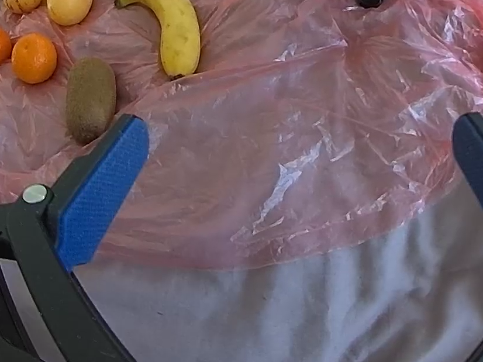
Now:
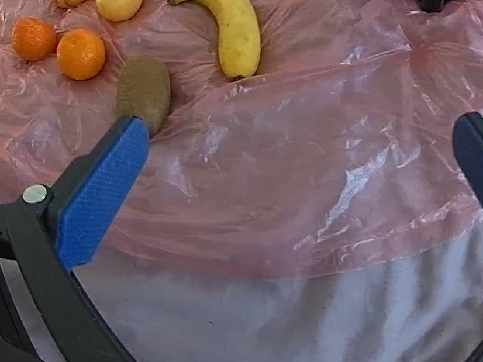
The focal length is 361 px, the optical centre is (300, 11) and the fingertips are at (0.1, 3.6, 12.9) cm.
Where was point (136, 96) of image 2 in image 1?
[82, 97]
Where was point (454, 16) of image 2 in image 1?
[390, 10]
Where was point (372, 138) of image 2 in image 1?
[304, 132]
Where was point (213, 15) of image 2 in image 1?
[156, 16]
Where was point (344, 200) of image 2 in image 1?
[278, 193]
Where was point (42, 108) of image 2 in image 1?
out of view
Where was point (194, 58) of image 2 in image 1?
[138, 59]
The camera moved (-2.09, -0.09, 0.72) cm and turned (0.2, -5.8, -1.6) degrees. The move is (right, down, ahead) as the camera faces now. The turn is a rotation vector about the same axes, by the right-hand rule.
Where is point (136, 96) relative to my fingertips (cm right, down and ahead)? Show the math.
Match in image 1: (82, 97)
Lens distortion: too large to triangulate
Depth by eye ≈ 23.1 cm
Right of the camera ≈ -11.6 cm
Down from the camera ≈ 6.0 cm
Offset = (right, down, depth) - fingertips = (-11.6, 6.0, 23.1) - (0.1, 3.6, 12.9) = (-11.7, 2.4, 10.2) cm
Between the fingers? no
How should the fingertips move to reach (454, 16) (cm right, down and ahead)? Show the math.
Match in image 1: (390, 10)
Lens distortion: too large to triangulate
Depth by eye ≈ 26.2 cm
Right of the camera ≈ 11.9 cm
Down from the camera ≈ 0.4 cm
Offset = (right, down, depth) - fingertips = (11.9, 0.4, 26.2) - (0.1, 3.6, 12.9) = (11.8, -3.2, 13.3) cm
Between the fingers? no
